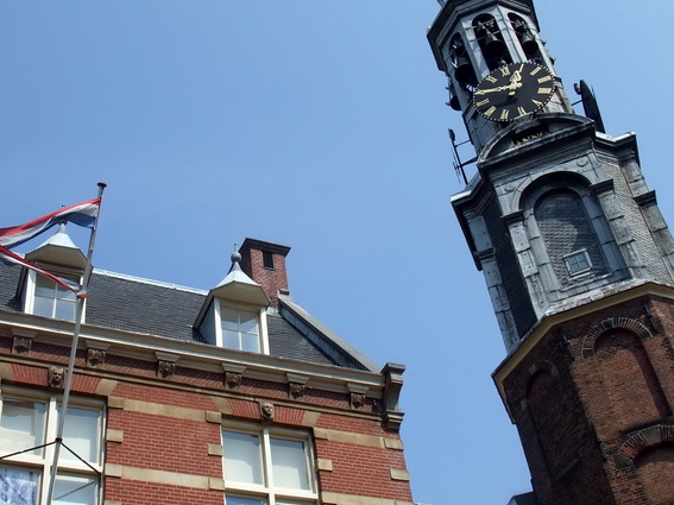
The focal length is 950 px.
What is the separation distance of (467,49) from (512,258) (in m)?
10.4

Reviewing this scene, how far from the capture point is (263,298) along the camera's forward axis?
55.2 feet

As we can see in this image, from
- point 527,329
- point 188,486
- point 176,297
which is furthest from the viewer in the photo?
point 527,329

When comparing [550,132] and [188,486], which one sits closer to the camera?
[188,486]

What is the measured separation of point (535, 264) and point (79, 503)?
19173 millimetres

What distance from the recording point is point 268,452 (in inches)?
577

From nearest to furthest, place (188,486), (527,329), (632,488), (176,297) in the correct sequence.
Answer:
(188,486) < (176,297) < (632,488) < (527,329)

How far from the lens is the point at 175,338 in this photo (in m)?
16.3

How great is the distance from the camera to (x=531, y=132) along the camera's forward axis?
32848 mm

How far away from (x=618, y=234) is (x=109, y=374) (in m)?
18.7

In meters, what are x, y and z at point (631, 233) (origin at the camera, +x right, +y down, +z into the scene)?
(8.72, -0.56, 28.63)

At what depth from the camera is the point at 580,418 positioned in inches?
1016

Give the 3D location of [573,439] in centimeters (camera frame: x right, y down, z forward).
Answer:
(638, 505, 2601)

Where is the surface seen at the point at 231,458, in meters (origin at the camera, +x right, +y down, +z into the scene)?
(-1.61, 3.14, 14.47)

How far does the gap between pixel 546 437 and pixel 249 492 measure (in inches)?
606

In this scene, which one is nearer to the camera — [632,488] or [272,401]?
[272,401]

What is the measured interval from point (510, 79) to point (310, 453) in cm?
2263

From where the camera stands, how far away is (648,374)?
2554 centimetres

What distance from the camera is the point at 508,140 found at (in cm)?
3278

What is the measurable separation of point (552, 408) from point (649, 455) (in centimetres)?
357

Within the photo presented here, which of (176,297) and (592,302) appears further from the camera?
(592,302)

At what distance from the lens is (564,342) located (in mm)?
27116

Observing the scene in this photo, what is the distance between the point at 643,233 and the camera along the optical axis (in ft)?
95.6
